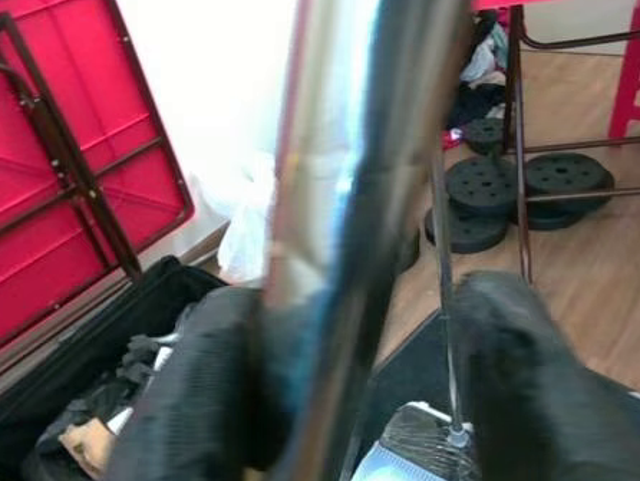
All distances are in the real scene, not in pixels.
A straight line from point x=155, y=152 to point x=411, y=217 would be 1.29 m long.
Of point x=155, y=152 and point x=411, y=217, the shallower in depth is point x=411, y=217.
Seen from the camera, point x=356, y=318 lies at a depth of 0.08 m.
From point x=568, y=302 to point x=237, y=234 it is 0.76 m.
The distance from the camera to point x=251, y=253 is 1.38 m.
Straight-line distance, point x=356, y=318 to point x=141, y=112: 1.27 m.
